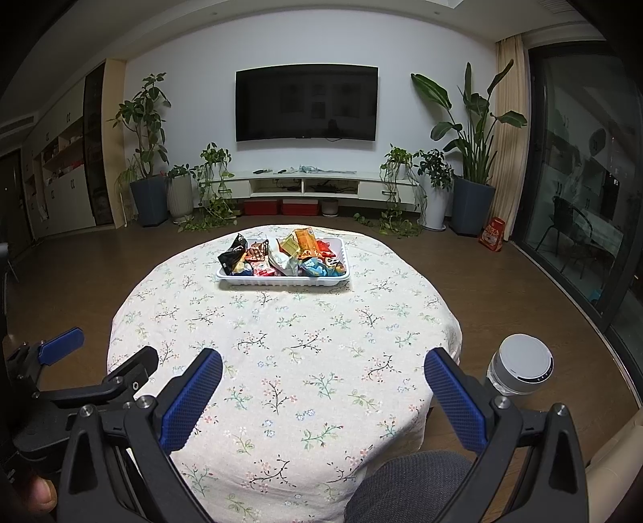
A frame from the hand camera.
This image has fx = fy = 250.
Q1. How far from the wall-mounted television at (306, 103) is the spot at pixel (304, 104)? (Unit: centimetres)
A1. It comes to 1.5 cm.

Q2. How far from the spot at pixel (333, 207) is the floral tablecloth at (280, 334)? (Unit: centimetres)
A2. It comes to 198.9 cm.

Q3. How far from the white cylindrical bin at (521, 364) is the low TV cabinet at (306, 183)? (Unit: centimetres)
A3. It comes to 211.6 cm.

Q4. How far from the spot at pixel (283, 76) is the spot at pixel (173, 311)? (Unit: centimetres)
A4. It comes to 228.1 cm.

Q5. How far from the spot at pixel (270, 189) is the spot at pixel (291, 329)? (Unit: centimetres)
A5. It comes to 207.3 cm.

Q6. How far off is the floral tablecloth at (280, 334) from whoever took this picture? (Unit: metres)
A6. 0.385 m or so.

